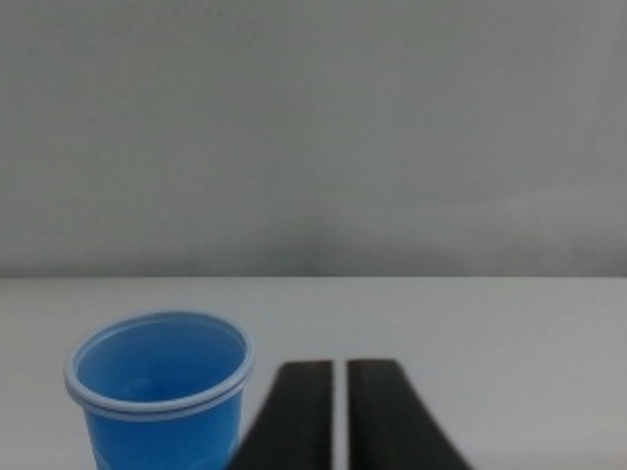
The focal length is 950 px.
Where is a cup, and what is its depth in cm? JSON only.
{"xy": [158, 422], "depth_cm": 34.2}
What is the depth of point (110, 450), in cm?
35.5
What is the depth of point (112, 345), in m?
0.39
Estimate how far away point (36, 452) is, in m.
0.44
